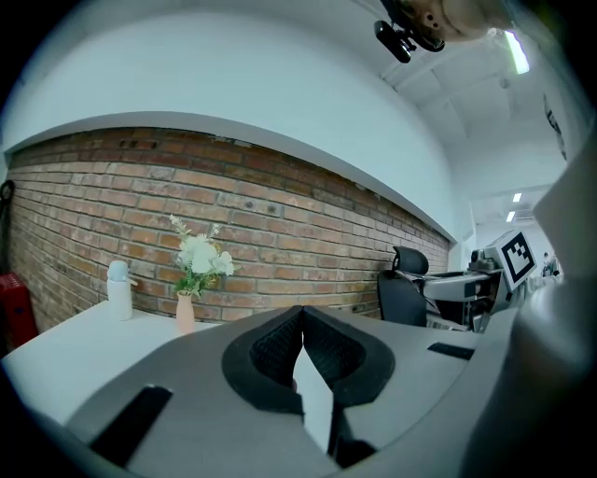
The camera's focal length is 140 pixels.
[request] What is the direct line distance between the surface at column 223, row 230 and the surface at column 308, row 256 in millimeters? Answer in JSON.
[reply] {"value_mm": 338}
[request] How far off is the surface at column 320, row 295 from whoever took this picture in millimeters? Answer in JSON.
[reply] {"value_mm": 589}
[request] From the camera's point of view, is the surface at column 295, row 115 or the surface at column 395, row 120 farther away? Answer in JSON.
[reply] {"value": "surface at column 395, row 120"}
